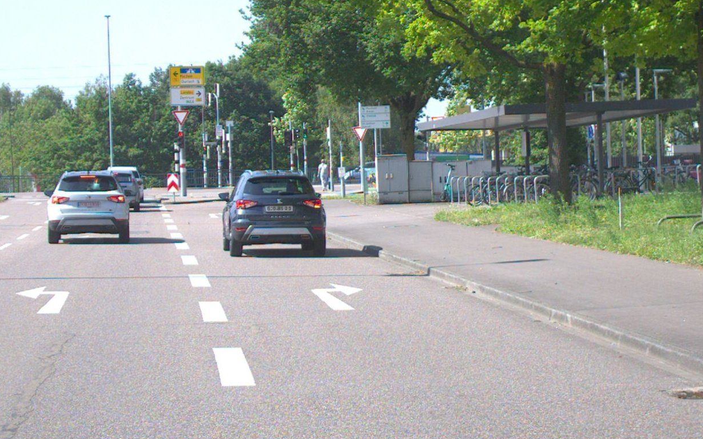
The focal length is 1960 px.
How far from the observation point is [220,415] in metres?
12.4

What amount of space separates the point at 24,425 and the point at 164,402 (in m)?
1.44

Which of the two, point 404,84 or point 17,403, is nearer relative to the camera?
point 17,403

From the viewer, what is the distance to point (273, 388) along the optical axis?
14001mm

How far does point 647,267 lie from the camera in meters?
25.6

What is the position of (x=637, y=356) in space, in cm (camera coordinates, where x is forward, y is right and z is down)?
(1607, 234, 111)

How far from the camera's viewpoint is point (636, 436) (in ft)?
37.2

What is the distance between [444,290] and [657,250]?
5199 millimetres

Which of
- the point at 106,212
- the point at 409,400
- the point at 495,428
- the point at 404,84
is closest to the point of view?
the point at 495,428

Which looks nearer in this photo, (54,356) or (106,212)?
(54,356)

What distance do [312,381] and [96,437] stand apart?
10.5ft

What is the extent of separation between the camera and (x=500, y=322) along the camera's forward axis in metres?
19.5

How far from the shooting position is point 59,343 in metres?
17.5

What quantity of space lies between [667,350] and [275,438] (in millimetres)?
5579

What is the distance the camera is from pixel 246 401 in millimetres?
13200

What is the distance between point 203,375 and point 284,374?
24.0 inches

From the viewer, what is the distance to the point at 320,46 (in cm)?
6777

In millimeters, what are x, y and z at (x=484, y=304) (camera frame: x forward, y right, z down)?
(22015, 1491, 949)

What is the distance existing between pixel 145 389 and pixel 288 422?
207cm

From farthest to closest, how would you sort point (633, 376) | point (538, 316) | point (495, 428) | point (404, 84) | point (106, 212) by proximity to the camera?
point (404, 84), point (106, 212), point (538, 316), point (633, 376), point (495, 428)

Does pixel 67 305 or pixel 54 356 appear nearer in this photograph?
pixel 54 356

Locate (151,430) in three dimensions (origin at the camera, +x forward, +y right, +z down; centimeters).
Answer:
(1178, -120, 125)

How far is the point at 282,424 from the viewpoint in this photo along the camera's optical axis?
472 inches
